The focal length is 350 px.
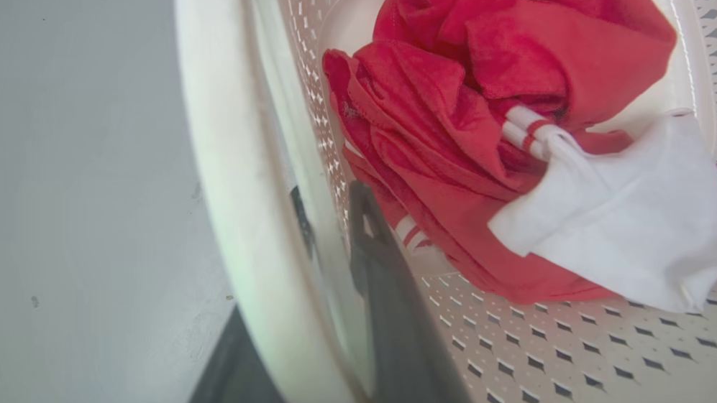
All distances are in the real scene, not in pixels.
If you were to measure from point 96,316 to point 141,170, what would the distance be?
0.17 meters

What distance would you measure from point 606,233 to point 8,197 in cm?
59.7

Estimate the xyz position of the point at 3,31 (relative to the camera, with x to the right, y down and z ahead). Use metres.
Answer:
(-0.440, -0.208, 0.380)

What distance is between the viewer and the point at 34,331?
1.017 feet

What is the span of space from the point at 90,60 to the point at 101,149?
0.362ft

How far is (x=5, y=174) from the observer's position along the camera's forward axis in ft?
1.30

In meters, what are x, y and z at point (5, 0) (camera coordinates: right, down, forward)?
(-0.439, -0.248, 0.376)

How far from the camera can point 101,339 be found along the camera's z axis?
13.28 inches

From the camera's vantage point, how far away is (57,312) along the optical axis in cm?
33.0

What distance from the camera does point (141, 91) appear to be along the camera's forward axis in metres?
0.40

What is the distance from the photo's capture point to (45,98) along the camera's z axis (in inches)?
15.49

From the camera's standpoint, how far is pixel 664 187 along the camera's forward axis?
0.19 metres

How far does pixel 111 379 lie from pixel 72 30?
399 millimetres

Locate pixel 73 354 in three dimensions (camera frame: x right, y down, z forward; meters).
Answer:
(-0.259, 0.141, 0.313)

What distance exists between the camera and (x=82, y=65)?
394 mm

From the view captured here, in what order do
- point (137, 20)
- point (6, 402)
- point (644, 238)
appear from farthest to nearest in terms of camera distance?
point (137, 20) → point (6, 402) → point (644, 238)

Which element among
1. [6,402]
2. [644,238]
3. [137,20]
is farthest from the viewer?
[137,20]

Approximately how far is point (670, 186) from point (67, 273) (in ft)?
1.81

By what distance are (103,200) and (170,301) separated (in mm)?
148

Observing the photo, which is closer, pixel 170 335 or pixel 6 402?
pixel 6 402

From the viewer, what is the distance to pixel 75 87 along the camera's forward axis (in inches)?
15.59

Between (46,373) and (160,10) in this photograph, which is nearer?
(46,373)

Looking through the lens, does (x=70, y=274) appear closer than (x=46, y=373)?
No
